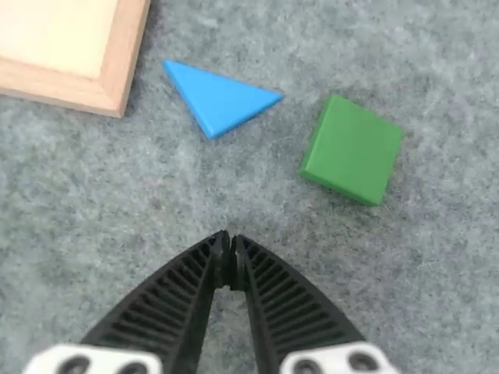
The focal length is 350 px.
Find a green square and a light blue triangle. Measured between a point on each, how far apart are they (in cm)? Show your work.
Green square: at (352, 151), depth ≈ 14.4 cm
Light blue triangle: at (222, 103), depth ≈ 13.7 cm
Offset across the image ≈ 5.6 cm
Depth offset = 14.4 − 13.7 = 0.7 cm
Straight-line distance = √(offset across the image² + depth offset²) = √(5.6² + 0.7²) = 5.6 cm
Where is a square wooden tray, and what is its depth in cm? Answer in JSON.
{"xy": [68, 51], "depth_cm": 13.3}
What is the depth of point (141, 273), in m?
0.132
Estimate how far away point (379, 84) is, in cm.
16.2
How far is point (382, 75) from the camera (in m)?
0.163
